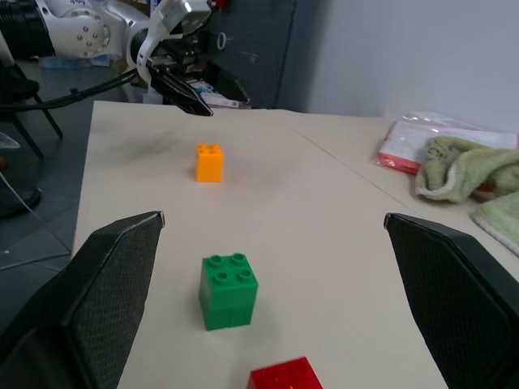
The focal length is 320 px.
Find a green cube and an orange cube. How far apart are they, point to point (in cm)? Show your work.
Green cube: pixel (229, 291), depth ≈ 19.5 cm
Orange cube: pixel (210, 162), depth ≈ 37.8 cm
Offset across the image ≈ 10.3 cm
Depth offset = 37.8 - 19.5 = 18.3 cm
Distance = √(offset across the image² + depth offset²) = √(10.3² + 18.3²) = 21.0 cm
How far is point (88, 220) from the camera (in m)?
0.290
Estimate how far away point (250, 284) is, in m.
0.200
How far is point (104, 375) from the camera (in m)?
0.061
